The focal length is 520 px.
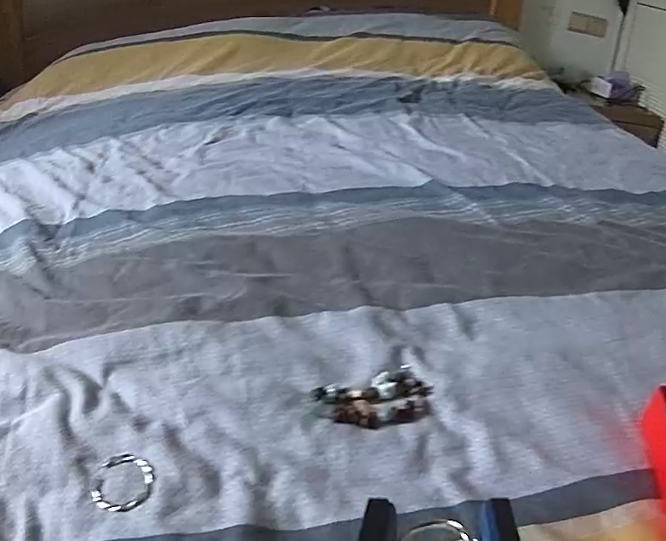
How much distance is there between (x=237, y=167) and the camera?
0.703 metres

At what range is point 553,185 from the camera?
26.23 inches

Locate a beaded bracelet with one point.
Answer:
[374, 401]

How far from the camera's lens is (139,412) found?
0.325 meters

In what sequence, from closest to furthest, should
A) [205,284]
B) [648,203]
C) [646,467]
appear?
1. [646,467]
2. [205,284]
3. [648,203]

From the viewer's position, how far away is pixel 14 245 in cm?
54.9

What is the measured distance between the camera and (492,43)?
1399 mm

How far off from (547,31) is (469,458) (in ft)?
6.468

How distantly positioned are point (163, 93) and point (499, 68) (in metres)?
0.865

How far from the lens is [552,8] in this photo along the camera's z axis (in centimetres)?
173.2

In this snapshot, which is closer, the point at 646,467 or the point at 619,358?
the point at 646,467

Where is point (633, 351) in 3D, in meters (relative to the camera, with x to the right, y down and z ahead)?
(0.238, 0.058, 0.363)

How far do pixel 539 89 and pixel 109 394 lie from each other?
1.234 metres

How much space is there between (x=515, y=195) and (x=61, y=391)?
53.5 centimetres

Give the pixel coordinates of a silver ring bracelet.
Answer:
[123,483]

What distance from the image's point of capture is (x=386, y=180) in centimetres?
65.1

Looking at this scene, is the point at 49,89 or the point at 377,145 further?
the point at 49,89

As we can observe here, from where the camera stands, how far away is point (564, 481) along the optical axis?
0.271 m

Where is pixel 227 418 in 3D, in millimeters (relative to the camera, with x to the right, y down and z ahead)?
(-70, 91, 323)
